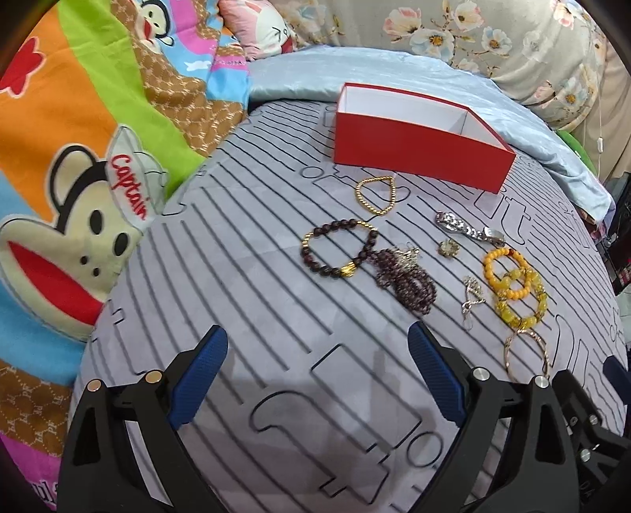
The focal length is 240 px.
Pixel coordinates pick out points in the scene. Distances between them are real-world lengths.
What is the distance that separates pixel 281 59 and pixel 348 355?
91.6 cm

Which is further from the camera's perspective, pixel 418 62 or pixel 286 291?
pixel 418 62

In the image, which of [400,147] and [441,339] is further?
[400,147]

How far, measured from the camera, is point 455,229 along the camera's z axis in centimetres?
21.2

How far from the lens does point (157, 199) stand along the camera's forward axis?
0.25 meters

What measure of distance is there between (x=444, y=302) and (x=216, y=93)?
525 mm

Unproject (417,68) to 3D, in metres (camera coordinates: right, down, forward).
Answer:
(0.422, -0.776, 0.709)

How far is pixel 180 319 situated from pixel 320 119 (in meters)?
0.36

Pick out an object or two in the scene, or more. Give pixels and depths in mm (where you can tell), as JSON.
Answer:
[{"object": "cartoon monkey blanket", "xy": [79, 166]}, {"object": "open red box", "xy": [422, 154], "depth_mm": 242}, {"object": "grey striped sheet", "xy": [256, 276], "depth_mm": 184}, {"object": "dark bead bracelet", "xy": [338, 248]}]

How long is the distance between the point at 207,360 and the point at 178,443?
0.165 feet

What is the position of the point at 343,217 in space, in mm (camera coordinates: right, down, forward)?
(26, -36, 221)

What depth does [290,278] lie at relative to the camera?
183mm

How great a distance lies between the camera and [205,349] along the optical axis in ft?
0.29

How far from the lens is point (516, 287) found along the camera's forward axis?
0.17m

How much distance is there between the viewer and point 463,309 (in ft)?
0.54

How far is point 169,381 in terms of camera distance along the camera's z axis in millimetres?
66

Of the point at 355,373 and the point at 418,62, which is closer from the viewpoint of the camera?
the point at 355,373

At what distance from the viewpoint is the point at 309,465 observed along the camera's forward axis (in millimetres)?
103
